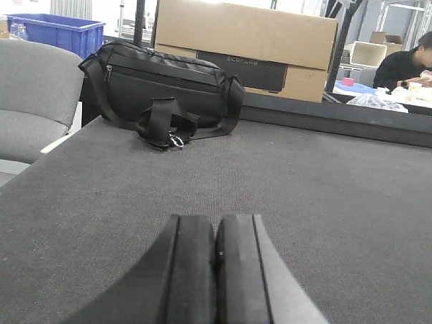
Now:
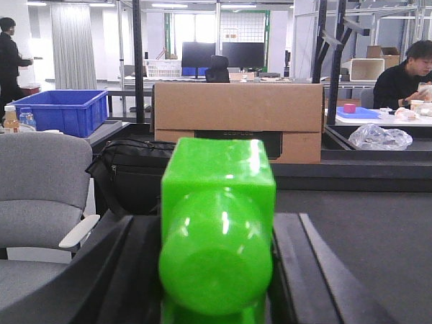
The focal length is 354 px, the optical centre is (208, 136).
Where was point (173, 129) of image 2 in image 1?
[174, 45]
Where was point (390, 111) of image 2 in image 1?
[387, 91]
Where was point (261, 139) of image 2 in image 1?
[265, 70]
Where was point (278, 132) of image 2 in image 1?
[283, 65]
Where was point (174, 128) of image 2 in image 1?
[176, 45]
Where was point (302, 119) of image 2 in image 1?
[309, 54]
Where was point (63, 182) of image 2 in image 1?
[50, 96]
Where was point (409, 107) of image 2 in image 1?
[407, 88]
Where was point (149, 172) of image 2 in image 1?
[146, 78]
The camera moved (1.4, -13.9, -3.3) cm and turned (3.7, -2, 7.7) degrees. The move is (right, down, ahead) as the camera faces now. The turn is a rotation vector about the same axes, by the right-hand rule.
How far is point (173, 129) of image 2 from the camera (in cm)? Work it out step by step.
Match in image 1: (174, 45)
Lens distortion: small
With the camera's turn undone = (174, 45) rotated by (-3.7, 2, -7.7) degrees = (177, 74)
Shift in y = 74 − 129 = -55 px
Pixels from centre = 74 − 136 = -62 px
Depth = (focal length × move down − pixels from centre × move ahead) ÷ shift = (354 × (-13.9) − (-62) × (-3.3)) ÷ (-55) = (-4920.6 − 204.6) ÷ (-55) = -5125.2 ÷ (-55) = 93.2 cm
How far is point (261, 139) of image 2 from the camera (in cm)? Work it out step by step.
Match in image 1: (265, 70)
Lens distortion: small
With the camera's turn undone = (265, 70) rotated by (-3.7, 2, -7.7) degrees = (269, 85)
Shift in y = 85 − 139 = -54 px
Pixels from centre = 85 − 136 = -51 px
Depth = (focal length × move down − pixels from centre × move ahead) ÷ shift = (354 × (-13.9) − (-51) × (-3.3)) ÷ (-54) = (-4920.6 − 168.3) ÷ (-54) = -5088.9 ÷ (-54) = 94.2 cm
